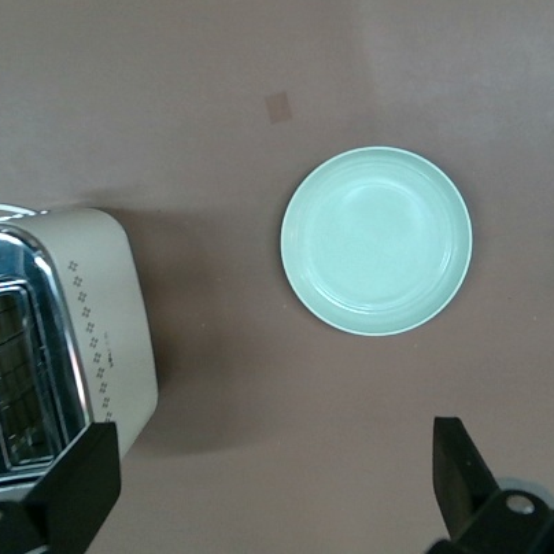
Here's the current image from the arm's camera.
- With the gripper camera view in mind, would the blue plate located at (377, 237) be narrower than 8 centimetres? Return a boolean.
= False
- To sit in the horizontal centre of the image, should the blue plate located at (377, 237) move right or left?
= left
